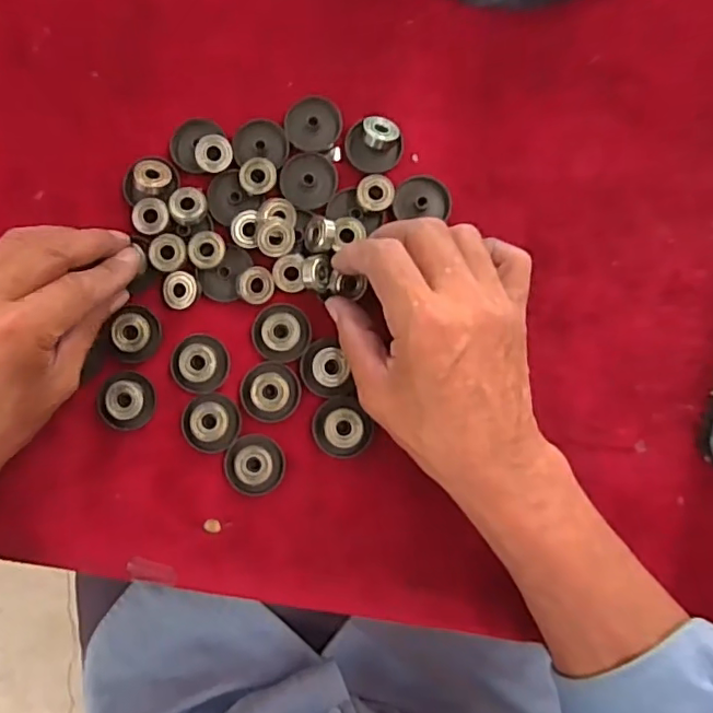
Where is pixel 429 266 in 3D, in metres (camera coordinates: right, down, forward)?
(0.032, -0.044, 0.297)

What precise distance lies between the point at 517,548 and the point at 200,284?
212mm

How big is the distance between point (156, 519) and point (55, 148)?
9.08 inches

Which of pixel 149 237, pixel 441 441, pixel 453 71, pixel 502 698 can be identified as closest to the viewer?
pixel 441 441

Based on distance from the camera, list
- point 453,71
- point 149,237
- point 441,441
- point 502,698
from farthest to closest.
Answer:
point 502,698 > point 453,71 > point 149,237 > point 441,441

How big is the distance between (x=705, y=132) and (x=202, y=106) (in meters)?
0.293

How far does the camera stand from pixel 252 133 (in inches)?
13.79

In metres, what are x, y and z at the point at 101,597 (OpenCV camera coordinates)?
(-0.213, 0.198, 0.489)

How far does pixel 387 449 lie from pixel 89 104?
0.274 metres

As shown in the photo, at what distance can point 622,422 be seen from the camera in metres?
0.363

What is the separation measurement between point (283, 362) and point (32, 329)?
134 millimetres

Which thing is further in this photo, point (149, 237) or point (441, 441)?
point (149, 237)

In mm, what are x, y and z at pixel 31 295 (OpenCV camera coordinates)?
(-154, -29, 270)

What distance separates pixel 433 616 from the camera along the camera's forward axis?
0.348 m

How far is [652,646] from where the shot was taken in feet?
0.986

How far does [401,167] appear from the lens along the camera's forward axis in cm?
36.0

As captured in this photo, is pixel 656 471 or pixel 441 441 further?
pixel 656 471

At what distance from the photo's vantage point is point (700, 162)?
1.223 ft

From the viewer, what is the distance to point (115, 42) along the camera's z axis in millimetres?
356

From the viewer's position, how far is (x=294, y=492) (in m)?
0.343

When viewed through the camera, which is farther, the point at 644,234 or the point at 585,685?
the point at 644,234

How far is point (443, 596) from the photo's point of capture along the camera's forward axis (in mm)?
348

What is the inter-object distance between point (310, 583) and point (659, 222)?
0.935 ft
